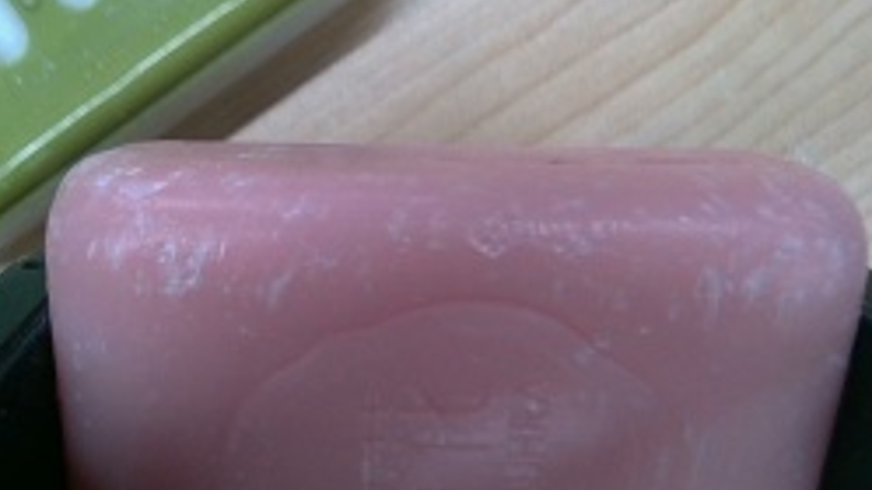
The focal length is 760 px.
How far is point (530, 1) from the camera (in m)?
0.15
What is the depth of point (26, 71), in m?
0.14
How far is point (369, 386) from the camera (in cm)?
7.1
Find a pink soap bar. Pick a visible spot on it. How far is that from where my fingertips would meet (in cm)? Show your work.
Where the fingertips would meet: pixel (411, 320), depth: about 11.4 cm
Pink soap bar: pixel (453, 369), depth: about 7.0 cm
Forward = object depth - fingertip depth = 7.0 - 11.4 = -4.4 cm
Right of the fingertips: about 0.0 cm
Down from the fingertips: about 0.2 cm
Straight-line distance = sqrt(forward^2 + right^2 + down^2) = sqrt((-4.4)^2 + 0.0^2 + 0.2^2) = 4.4 cm
